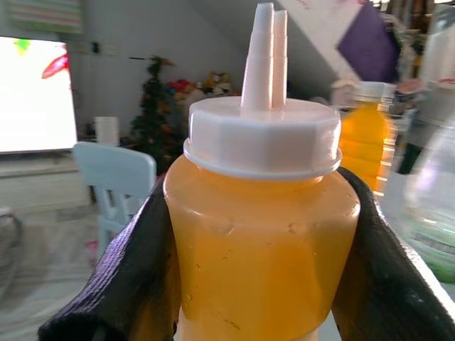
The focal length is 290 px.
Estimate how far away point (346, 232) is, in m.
0.061
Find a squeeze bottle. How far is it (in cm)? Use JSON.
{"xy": [289, 237], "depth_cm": 5.5}
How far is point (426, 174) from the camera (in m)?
0.243
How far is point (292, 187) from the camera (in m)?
0.062
